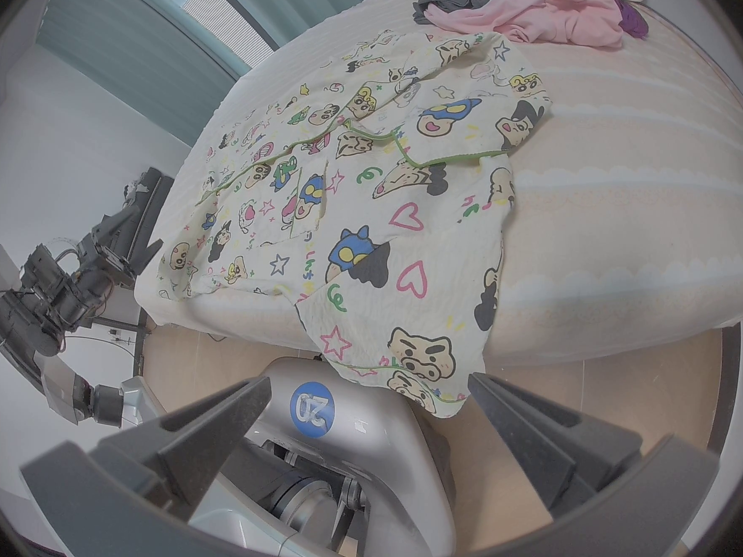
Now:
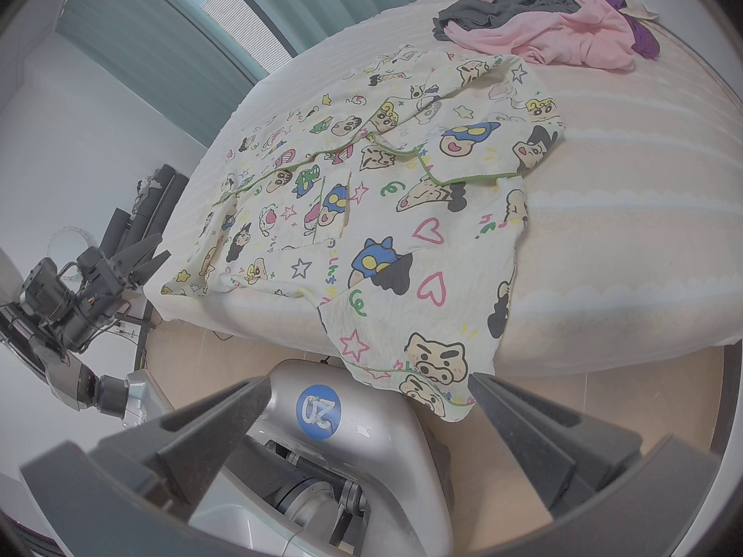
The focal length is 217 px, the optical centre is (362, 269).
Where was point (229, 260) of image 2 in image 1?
[211, 260]
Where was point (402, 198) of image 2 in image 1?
[379, 184]
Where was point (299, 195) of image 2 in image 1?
[276, 189]
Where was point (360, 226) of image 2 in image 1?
[336, 216]
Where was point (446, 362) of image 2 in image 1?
[432, 357]
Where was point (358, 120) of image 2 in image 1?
[335, 107]
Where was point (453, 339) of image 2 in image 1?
[438, 333]
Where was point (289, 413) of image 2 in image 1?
[283, 412]
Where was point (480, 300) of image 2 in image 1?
[465, 290]
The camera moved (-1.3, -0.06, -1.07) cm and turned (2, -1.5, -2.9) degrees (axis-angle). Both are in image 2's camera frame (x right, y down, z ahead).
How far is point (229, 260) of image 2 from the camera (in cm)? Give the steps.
Match in image 1: (211, 260)
Lens distortion: too large to triangulate
Depth by eye ≈ 29.8 cm
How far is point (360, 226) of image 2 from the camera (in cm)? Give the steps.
Match in image 1: (336, 216)
Lens distortion: small
Without the rotation = (336, 216) rotated by (-2, 1.5, 2.9) degrees = (344, 223)
Shift in x = 344 - 360 = -16 px
Pixels from centre = 344 - 362 = -18 px
Depth = (focal length × move right - pixels from centre × move ahead) / shift = (217 × (-1.3) - (-18) × (-1.07)) / (-16) = (-282.1 - 19.26) / (-16) = -301.36 / (-16) = 18.8 cm
